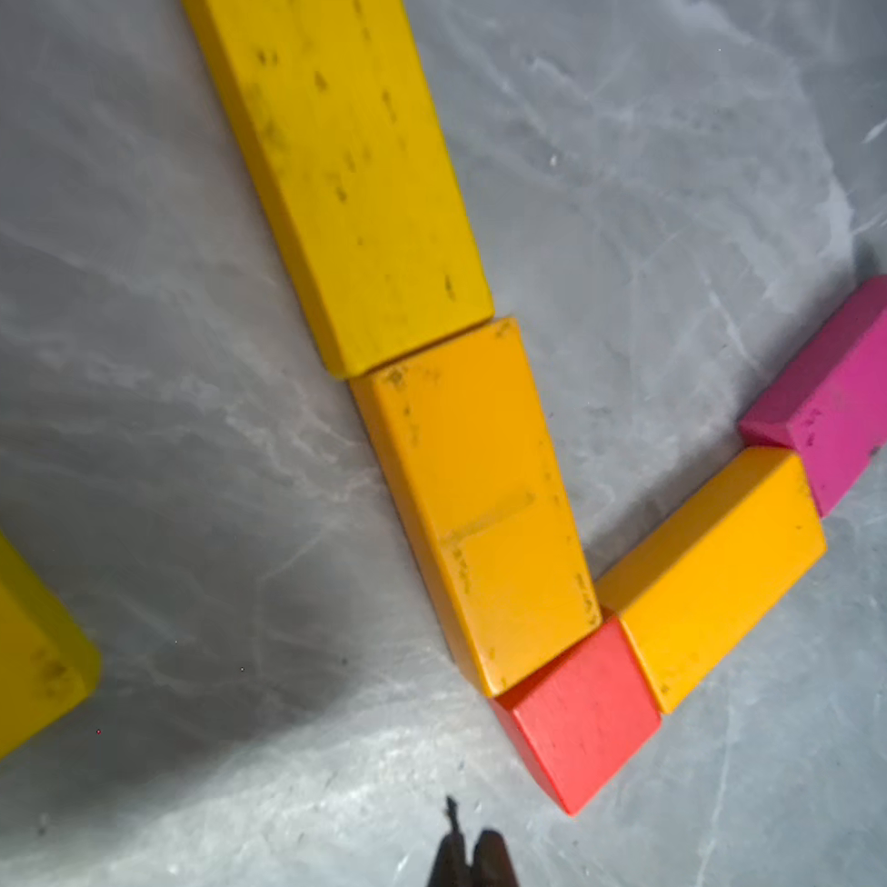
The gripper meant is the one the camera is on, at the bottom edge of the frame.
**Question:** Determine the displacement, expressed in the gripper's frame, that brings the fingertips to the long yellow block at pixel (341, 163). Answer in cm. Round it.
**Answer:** left: 2cm, up: 9cm, forward: 4cm

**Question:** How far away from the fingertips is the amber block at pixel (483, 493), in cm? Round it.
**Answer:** 6cm

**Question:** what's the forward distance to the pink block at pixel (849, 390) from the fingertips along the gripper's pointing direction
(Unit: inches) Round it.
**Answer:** 3in

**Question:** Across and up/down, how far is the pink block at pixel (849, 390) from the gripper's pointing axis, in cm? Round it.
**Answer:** right: 9cm, up: 5cm

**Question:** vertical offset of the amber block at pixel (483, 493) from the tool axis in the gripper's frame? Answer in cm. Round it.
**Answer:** up: 4cm

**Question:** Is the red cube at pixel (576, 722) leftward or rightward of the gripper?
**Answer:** right

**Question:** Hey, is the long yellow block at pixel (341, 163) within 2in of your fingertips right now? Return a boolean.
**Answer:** false

